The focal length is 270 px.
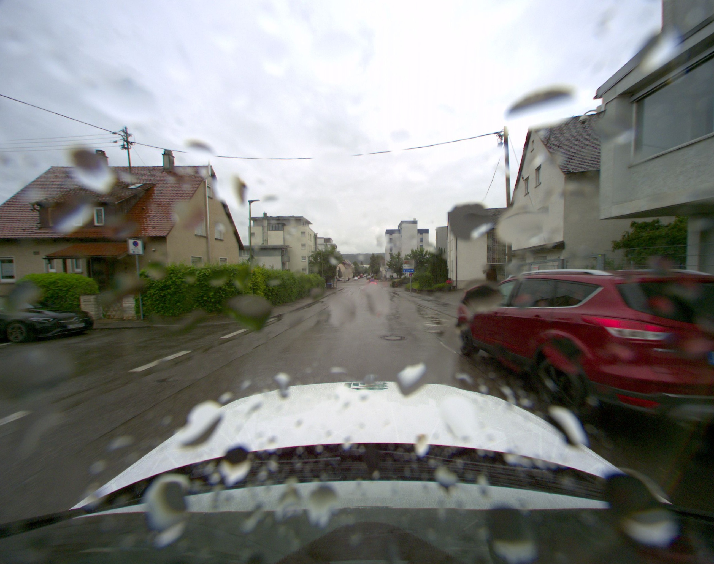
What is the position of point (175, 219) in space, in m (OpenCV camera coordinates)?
(-10.25, -3.31, 14.71)

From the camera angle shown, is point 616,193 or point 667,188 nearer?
point 667,188

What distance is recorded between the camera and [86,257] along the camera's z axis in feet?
40.9

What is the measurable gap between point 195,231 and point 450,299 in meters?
18.1

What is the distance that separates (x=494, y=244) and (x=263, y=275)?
82.9 feet

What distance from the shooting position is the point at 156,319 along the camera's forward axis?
11.5m

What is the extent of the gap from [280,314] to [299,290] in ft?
35.4

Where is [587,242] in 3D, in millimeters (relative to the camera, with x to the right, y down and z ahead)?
(11522, -1905, 13624)

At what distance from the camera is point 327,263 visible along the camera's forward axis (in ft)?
196

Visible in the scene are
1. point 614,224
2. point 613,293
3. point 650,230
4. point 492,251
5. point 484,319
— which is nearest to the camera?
point 613,293

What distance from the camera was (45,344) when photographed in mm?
7808

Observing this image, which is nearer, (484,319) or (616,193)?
(484,319)

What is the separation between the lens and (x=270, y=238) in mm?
58033

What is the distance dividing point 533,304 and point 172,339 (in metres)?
13.3

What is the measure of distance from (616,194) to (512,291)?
24.4 ft

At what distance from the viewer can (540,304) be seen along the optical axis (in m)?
3.42

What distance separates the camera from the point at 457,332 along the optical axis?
6007 mm

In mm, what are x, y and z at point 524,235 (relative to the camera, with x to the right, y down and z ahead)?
(12247, -3327, 20094)

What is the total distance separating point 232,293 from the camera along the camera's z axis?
13.1 m

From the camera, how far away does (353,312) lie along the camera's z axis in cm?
1383

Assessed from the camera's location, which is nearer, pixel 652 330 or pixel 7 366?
pixel 652 330

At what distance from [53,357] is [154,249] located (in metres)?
9.33

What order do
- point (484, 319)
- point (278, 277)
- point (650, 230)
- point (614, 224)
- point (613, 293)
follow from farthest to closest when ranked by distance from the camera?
point (278, 277), point (614, 224), point (650, 230), point (484, 319), point (613, 293)
